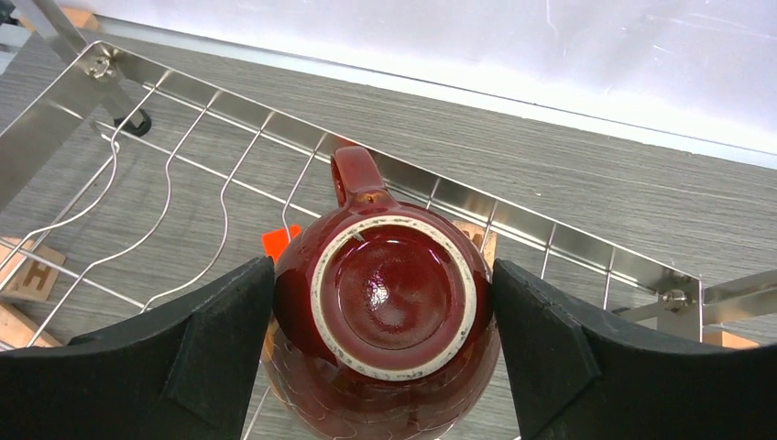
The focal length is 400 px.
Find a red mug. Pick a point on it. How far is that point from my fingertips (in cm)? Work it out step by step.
Where the fingertips would meet: pixel (381, 270), depth ~ 14.9 cm
Red mug: pixel (381, 350), depth ~ 11.4 cm
Forward = object depth - fingertip depth = 11.4 - 14.9 = -3.5 cm
Right of the fingertips ~ 0.0 cm
Down from the fingertips ~ 1.9 cm
Total distance = sqrt(forward**2 + right**2 + down**2) = sqrt((-3.5)**2 + 0.0**2 + 1.9**2) = 4.0 cm
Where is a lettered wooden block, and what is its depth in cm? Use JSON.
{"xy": [30, 284], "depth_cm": 22.7}
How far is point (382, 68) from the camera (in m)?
0.348
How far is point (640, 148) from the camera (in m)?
0.332
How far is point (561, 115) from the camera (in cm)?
34.7
